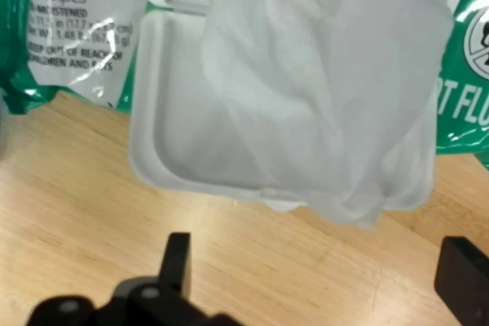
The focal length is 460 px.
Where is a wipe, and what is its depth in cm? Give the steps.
Location: (322, 47)
Edge pixels: (223, 101), (429, 101)
Size in pixels = 429 - 223 = 206 px
Physical size ≈ 6.7 cm
Distance from the camera = focal length · physical size / size in pixels = 460 · 6.7 / 206 = 15.0 cm
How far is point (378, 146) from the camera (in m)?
0.145
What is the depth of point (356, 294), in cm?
28.0
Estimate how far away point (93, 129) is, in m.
0.231
